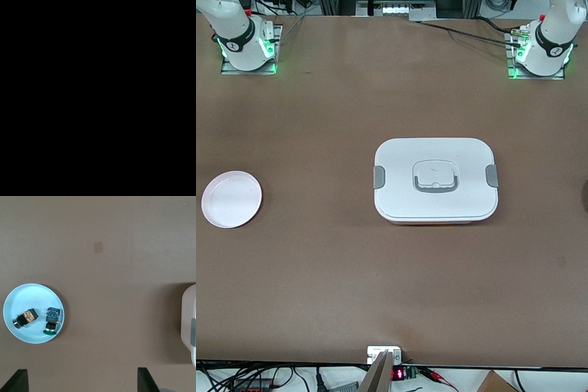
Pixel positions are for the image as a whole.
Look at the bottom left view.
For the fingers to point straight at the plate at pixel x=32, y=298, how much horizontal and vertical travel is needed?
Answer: left 18.1 cm; up 3.9 cm
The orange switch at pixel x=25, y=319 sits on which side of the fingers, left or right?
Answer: left
